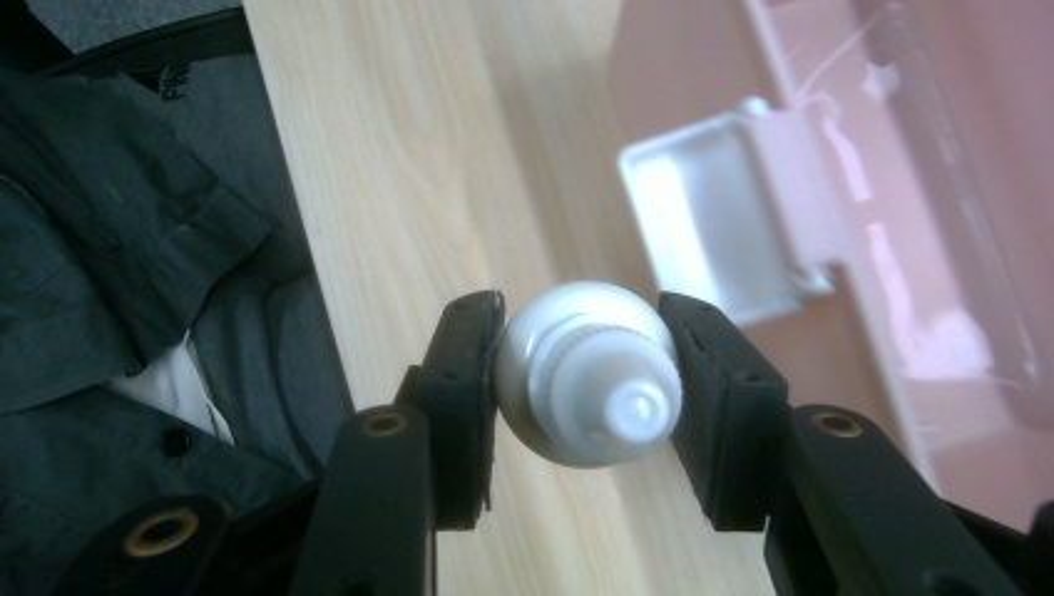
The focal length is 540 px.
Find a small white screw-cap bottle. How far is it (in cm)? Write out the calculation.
Position in the image: (565, 341)
Edges: (571, 284), (602, 466)
Span in pixels = √((602 − 571)² + (466 − 284)²) = 185 px
Physical span ≈ 2.9 cm
Distance from the camera = focal length × physical span / span in pixels = 540 × 2.9 / 185 = 8.5 cm
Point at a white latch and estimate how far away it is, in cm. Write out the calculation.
Position in the image: (727, 212)
Edges: (674, 131), (743, 323)
Span in pixels = √((743 − 674)² + (323 − 131)²) = 204 px
Physical span ≈ 4.6 cm
Distance from the camera = focal length × physical span / span in pixels = 540 × 4.6 / 204 = 12.2 cm
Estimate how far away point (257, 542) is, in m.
0.06
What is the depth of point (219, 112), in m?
0.35
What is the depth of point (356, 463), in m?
0.06
